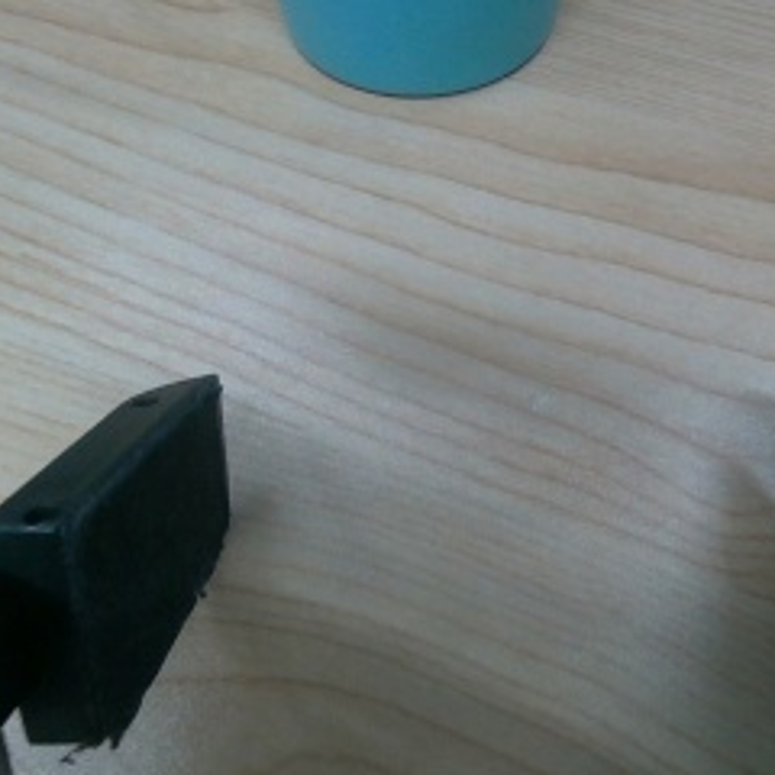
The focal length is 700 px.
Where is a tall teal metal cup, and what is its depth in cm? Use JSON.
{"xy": [398, 46], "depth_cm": 13.1}
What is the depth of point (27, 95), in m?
0.145
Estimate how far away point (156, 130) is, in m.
0.140
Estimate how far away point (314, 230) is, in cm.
12.7
